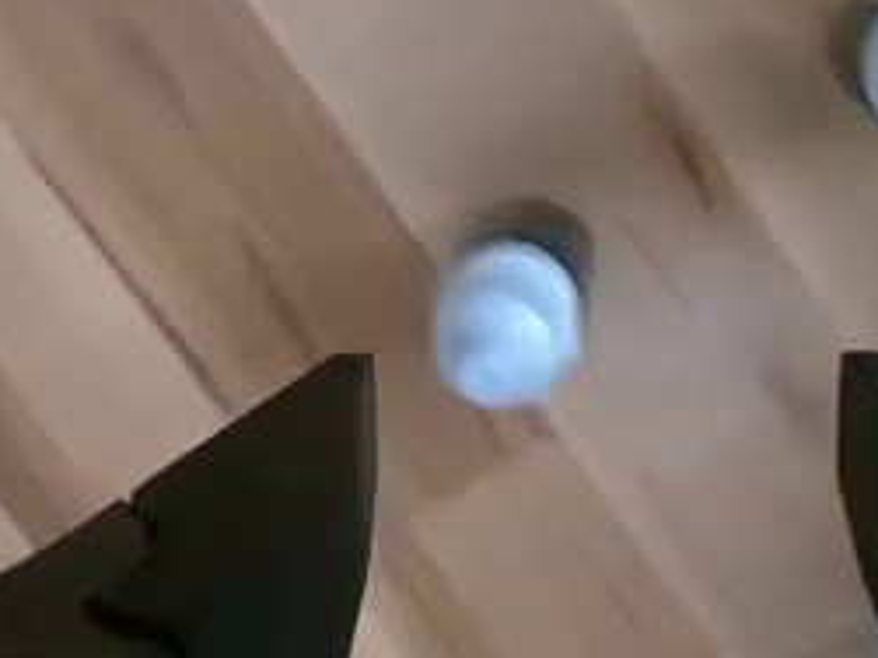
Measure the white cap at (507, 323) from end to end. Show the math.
Real span ≈ 2.1 cm
Edge pixels: (507, 243), (507, 407)
Span in pixels = 407 − 243 = 164 px
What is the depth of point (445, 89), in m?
0.17
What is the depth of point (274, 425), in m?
0.09
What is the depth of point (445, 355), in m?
0.14
